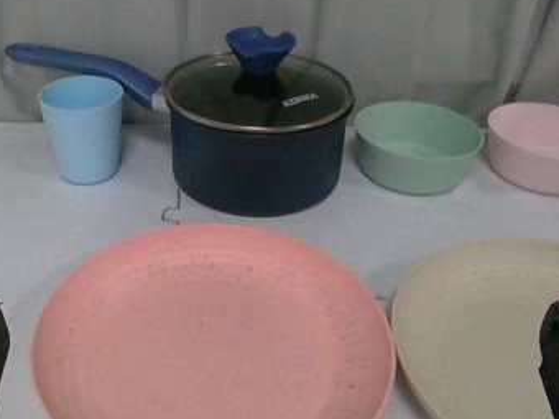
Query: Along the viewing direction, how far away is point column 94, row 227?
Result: 21.8 inches
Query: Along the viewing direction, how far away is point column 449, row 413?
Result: 15.9 inches
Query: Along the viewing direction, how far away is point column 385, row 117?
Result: 26.6 inches
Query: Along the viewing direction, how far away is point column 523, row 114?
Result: 27.3 inches
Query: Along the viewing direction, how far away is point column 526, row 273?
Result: 20.3 inches
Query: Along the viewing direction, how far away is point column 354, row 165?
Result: 26.2 inches
